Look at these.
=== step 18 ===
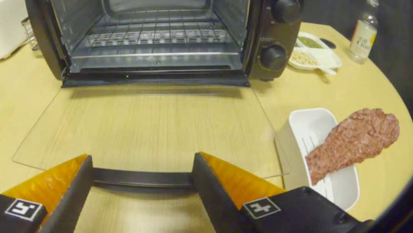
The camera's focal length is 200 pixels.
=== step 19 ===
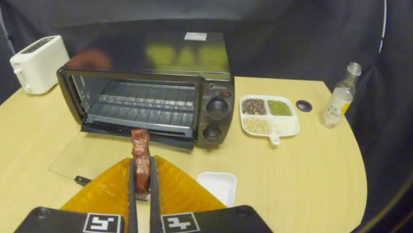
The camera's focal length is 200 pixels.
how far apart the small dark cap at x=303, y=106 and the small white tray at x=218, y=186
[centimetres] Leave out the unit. 38.4
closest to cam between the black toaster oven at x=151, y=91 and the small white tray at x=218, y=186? small white tray
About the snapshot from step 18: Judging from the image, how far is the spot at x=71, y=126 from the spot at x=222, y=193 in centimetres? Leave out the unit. 21.0
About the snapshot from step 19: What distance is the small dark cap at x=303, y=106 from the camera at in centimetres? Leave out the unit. 56.8
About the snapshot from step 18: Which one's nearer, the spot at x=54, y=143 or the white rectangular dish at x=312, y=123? spot at x=54, y=143
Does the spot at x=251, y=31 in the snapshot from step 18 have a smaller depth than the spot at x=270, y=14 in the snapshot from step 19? yes
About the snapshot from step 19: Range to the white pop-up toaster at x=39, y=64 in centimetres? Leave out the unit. 46.2
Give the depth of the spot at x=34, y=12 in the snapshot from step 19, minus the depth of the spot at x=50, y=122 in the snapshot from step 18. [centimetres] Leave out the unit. 30.9
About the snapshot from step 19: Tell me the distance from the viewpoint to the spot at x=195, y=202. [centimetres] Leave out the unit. 9.1
